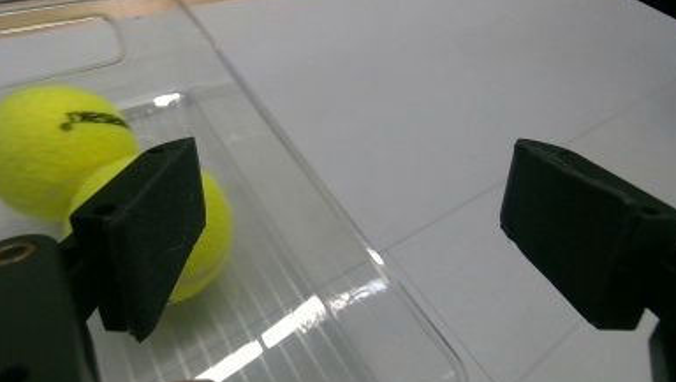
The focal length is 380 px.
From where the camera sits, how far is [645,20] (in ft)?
1.623

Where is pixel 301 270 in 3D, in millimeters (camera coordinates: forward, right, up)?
(206, -20, -43)

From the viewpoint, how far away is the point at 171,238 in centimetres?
8.3

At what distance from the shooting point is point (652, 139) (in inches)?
13.14

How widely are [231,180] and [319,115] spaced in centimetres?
8.8

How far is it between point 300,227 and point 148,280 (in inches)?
5.88

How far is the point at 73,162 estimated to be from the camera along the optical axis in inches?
6.41

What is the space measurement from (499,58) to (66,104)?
361 mm

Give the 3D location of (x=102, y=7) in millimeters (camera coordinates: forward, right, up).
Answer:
(212, -133, 104)

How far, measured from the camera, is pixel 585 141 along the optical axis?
317mm

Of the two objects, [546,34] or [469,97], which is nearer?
[469,97]

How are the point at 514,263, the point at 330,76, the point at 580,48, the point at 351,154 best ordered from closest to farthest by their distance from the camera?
the point at 514,263 < the point at 351,154 < the point at 330,76 < the point at 580,48

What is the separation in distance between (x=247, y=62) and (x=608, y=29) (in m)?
0.434

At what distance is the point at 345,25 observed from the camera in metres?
0.374

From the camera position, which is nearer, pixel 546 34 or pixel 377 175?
pixel 377 175

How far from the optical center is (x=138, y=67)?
28.9cm

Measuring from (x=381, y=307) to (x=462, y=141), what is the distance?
153 mm

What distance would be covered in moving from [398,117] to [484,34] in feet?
0.600

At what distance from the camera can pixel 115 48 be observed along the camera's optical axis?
11.89 inches

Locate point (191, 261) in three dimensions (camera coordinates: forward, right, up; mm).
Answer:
(152, -59, -28)

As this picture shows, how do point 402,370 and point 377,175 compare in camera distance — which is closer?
point 402,370

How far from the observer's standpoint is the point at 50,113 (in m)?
0.161

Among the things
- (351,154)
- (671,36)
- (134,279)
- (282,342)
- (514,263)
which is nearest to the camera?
(134,279)
